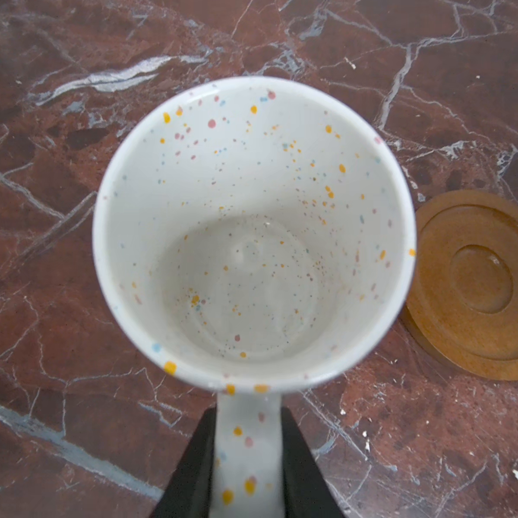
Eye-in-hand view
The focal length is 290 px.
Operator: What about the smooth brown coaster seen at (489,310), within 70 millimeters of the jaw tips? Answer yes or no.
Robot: no
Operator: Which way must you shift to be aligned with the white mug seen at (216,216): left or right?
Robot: left
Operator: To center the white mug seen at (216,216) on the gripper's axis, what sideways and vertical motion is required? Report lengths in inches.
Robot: 0.5 inches left, then 1.6 inches up
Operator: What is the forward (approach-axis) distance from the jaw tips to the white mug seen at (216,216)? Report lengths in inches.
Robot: approximately 2.8 inches
